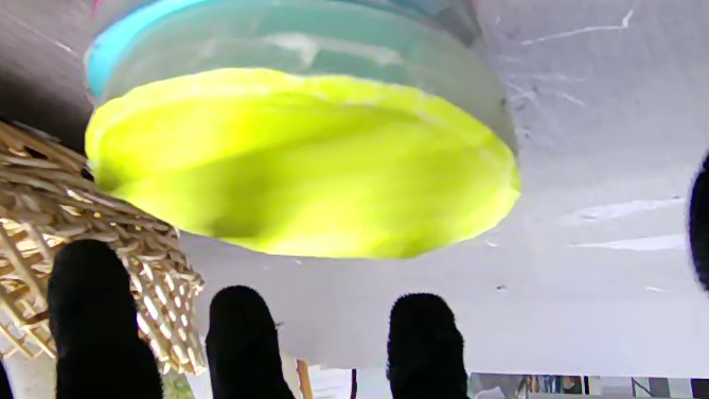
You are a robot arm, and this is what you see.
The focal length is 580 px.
### So how far away from us is the point at (218,260) in this picture?
[A] 236 cm
[B] 35 cm
[C] 125 cm
[D] 66 cm
B

### ok so the point at (665,188) and the point at (200,74), which one is further away from the camera in this shot
[A] the point at (200,74)
[B] the point at (665,188)
B

### I'm trying to figure out if the point at (521,65) or the point at (705,120) is closer to the camera. Which?
[A] the point at (521,65)
[B] the point at (705,120)
A

### Checking: how far is the point at (650,69) from my camera right now?
[A] 18 cm
[B] 36 cm
A

### distance from camera to the point at (618,343)?
[A] 30 cm
[B] 16 cm
[C] 8 cm
[D] 57 cm
D

### I'd like to know the distance between the point at (218,260) and the point at (618,343).
[A] 13 cm
[B] 23 cm
[C] 39 cm
[D] 8 cm
C

